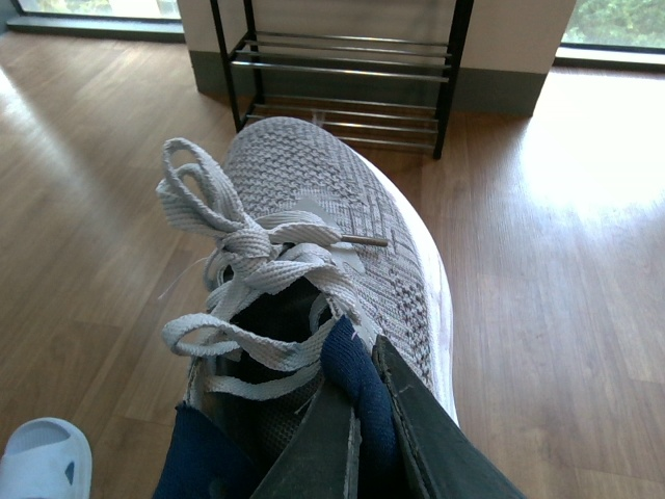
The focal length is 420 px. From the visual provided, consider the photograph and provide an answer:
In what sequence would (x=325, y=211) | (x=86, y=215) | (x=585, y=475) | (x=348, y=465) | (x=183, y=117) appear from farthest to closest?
(x=183, y=117) → (x=86, y=215) → (x=585, y=475) → (x=325, y=211) → (x=348, y=465)

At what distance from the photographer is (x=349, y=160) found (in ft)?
0.62

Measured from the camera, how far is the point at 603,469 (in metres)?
0.53

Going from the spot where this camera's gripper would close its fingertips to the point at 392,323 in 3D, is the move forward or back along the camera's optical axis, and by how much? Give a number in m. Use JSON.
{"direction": "forward", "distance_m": 0.031}

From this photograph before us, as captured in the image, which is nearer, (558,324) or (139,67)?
(558,324)

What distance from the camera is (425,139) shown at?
1052mm

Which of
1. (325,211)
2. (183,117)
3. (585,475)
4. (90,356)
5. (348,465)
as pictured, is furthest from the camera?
(183,117)

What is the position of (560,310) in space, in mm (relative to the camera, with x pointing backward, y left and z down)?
(-693, -384, 94)

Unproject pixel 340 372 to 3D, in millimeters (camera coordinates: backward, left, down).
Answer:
(-78, -1, 22)

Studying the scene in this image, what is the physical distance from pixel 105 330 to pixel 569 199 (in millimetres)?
945

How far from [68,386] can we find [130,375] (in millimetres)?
90

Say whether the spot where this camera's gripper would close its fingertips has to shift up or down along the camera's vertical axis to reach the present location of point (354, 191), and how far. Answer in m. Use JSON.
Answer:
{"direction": "up", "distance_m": 0.048}

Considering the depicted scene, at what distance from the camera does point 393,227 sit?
158 millimetres

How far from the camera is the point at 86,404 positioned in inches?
23.13

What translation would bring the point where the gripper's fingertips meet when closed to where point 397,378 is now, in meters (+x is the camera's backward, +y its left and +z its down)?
(0.022, -0.004, 0.001)

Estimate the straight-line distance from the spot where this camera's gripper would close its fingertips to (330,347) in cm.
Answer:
1.9

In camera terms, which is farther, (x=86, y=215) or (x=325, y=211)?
(x=86, y=215)

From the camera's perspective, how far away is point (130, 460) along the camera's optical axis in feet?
1.76

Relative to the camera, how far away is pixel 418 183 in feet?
3.02

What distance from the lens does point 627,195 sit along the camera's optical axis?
0.90 metres

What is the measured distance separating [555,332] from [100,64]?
1.49m

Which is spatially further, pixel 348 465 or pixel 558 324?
pixel 558 324

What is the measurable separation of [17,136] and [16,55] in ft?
1.81

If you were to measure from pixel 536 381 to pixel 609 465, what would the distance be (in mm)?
128

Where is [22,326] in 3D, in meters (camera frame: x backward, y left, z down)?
(-0.672, 0.509, 0.119)

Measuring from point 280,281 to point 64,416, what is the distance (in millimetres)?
631

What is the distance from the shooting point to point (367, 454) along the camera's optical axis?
7.1 centimetres
